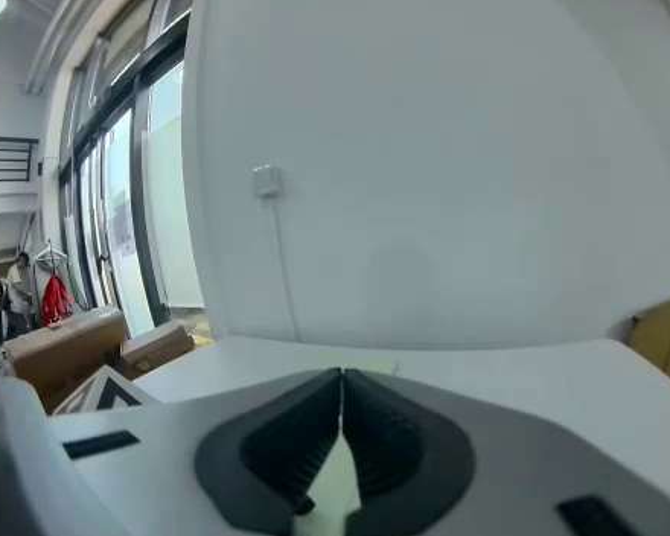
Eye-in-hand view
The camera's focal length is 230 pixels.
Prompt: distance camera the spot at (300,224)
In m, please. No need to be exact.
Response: 0.65 m

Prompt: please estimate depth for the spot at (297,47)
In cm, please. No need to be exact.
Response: 54 cm

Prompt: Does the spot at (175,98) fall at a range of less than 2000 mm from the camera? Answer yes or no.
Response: yes

